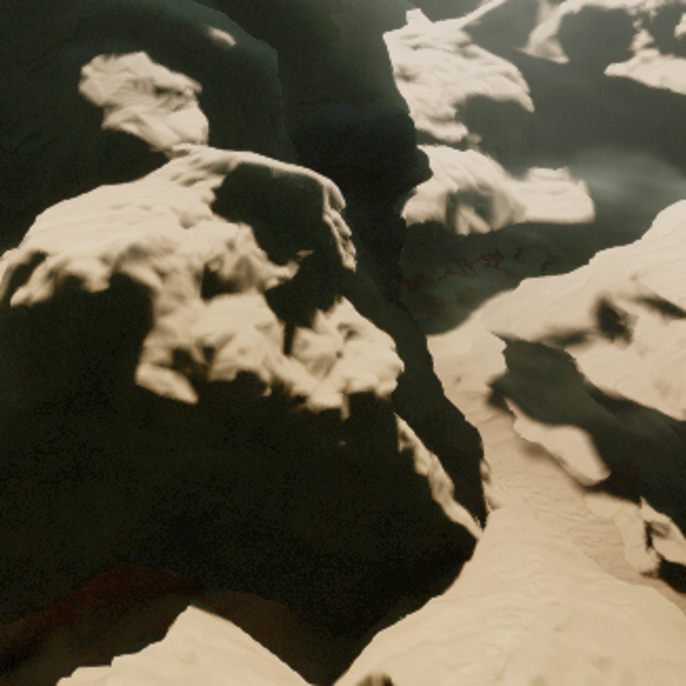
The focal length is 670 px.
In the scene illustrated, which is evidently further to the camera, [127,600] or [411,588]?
[127,600]

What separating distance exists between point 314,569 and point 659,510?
11.4 meters

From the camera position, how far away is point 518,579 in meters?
13.5

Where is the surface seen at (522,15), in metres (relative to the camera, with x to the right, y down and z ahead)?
(15.51, -28.33, 55.64)

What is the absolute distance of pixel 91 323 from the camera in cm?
1084

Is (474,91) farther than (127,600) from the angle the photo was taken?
Yes

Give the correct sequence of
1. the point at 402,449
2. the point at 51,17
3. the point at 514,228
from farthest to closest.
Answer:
the point at 514,228 → the point at 51,17 → the point at 402,449

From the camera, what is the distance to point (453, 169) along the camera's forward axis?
4147 centimetres

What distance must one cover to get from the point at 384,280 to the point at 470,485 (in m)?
8.09

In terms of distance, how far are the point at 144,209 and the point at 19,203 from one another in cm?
673

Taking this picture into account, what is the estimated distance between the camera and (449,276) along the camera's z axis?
40.0 metres

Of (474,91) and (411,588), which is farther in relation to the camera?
(474,91)

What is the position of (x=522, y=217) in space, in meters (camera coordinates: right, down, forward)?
(11.74, -8.36, 43.78)

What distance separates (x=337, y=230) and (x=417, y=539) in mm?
7461

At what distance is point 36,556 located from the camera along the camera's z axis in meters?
13.0

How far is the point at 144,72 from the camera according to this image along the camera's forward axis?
18.1 metres

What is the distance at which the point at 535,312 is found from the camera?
90.9 feet

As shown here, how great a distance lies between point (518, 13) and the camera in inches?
2198

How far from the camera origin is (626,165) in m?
46.5

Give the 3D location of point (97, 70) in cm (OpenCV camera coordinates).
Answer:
(-701, -782, 1825)

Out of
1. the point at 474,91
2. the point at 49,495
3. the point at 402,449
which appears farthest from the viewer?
the point at 474,91

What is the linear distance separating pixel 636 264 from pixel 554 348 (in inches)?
189

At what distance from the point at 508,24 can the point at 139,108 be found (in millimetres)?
48087
